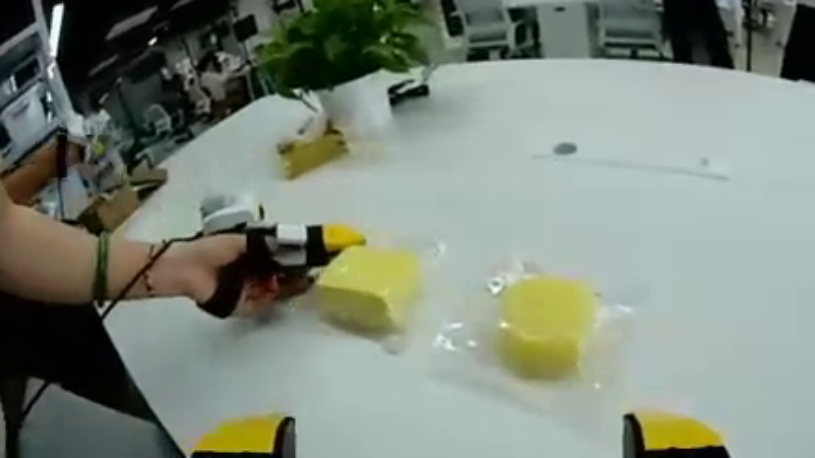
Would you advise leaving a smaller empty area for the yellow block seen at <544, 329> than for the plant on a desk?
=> yes
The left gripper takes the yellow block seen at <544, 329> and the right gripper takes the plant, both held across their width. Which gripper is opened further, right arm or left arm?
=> right arm
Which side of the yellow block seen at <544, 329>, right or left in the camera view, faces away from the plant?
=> right
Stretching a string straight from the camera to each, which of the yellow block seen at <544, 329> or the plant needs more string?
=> the plant
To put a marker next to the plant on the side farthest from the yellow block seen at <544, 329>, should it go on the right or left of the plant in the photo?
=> left
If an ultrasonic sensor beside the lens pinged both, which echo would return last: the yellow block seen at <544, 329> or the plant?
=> the plant
